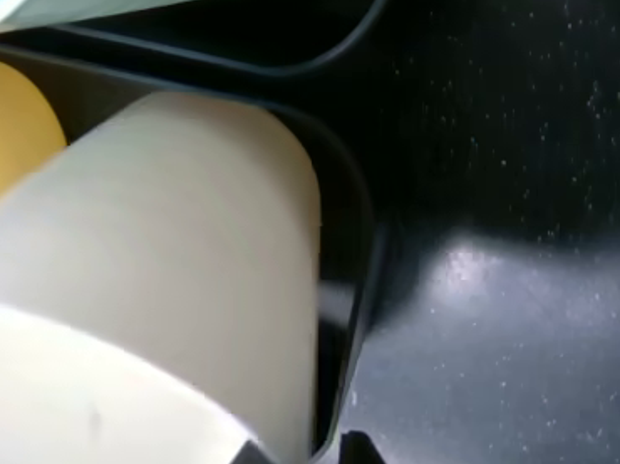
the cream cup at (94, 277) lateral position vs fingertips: left 3 cm
